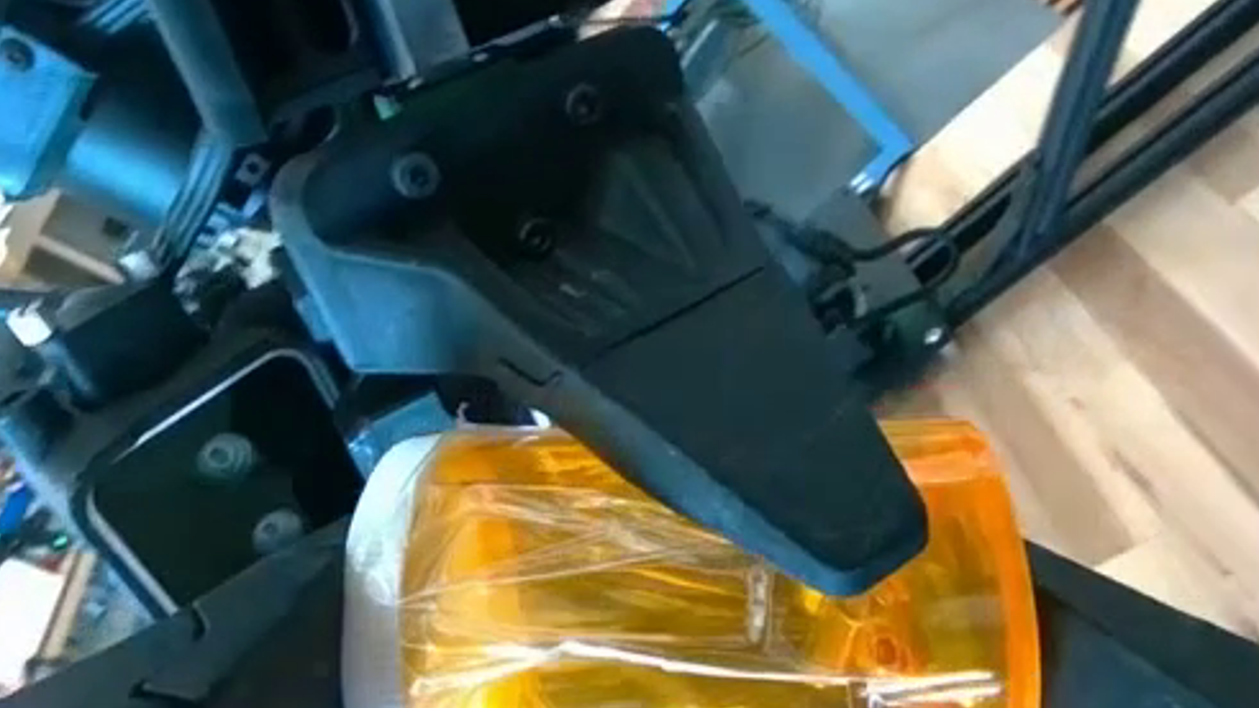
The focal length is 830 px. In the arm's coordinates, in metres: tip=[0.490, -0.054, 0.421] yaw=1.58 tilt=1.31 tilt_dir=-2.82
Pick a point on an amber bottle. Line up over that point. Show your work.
Amber bottle: pixel (703, 611)
Where the gripper would land: (682, 552)
Error right in the picture ~ 0.011 m
Error up in the picture ~ -0.019 m
Picture right, in the arm's axes = (cos(yaw), sin(yaw)) = (cos(1.58), sin(1.58)) = (-0.009, 1.000)
Picture up, in the arm's axes = (-sin(yaw), cos(yaw)) = (-1.000, -0.009)
Move = error right * picture right + error up * picture up = 0.011 * (-0.009, 1.000) + (-0.019) * (-1.000, -0.009) = (0.019, 0.011) m
New position = tip + move = (0.490, -0.054) + (0.019, 0.011) = (0.509, -0.043) m
Distance to move = sqrt(0.019**2 + 0.011**2) = 0.022 m
Lined up already (within 0.02 m)? 0.022 >= 0.02, so no
